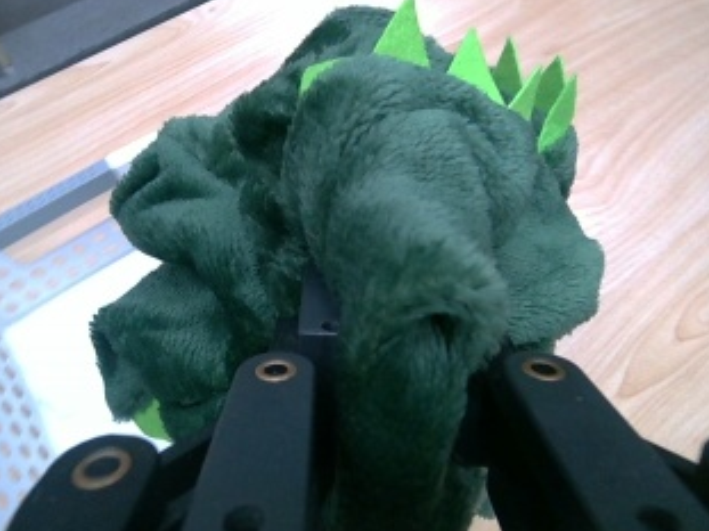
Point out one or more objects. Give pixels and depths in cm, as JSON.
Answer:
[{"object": "soft green toy", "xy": [384, 231], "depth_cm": 7.1}]

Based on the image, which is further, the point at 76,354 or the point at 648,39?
the point at 648,39

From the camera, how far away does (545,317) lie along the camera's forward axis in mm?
95

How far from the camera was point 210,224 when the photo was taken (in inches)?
4.81

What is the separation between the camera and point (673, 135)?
38.2cm

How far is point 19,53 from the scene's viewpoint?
1199mm

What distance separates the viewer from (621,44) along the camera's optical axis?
42.4 cm

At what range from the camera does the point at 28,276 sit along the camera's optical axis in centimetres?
29.4

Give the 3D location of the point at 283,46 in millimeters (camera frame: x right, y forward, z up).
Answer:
(-62, 422, 190)

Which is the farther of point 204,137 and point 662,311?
point 662,311

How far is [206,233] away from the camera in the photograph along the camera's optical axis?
119 mm

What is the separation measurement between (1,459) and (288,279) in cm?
22.3

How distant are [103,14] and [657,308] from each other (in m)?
1.455

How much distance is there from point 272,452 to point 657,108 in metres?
0.439

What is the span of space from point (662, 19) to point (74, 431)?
21.84 inches

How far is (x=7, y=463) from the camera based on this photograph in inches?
9.15

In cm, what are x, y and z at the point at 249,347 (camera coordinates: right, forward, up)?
(-2.3, 10.9, -1.8)

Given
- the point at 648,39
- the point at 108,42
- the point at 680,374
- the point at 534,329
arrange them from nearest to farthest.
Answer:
the point at 534,329 → the point at 680,374 → the point at 648,39 → the point at 108,42
